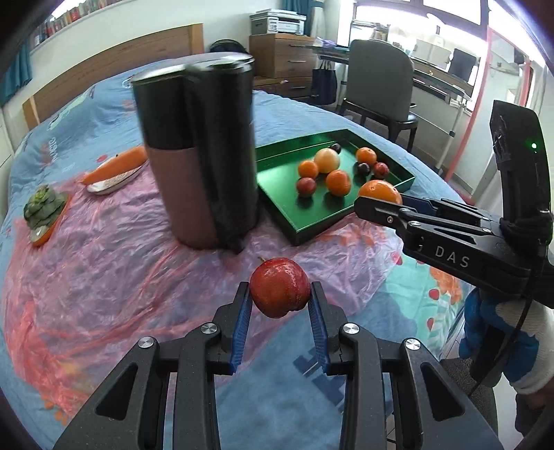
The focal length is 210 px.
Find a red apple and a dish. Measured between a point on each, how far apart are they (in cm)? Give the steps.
Red apple: pixel (279, 286), depth ≈ 10.3 cm
Dish: pixel (115, 169), depth ≈ 36.7 cm
Difference across the image ≈ 41.1 cm
Depth difference = 36.7 - 10.3 = 26.4 cm
Straight-line distance = √(difference across the image² + depth difference²) = √(41.1² + 26.4²) = 48.8 cm
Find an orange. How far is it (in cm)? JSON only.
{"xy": [380, 191], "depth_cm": 15.8}
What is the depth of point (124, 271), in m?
0.24
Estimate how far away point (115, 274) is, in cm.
23.9
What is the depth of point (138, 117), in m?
0.15
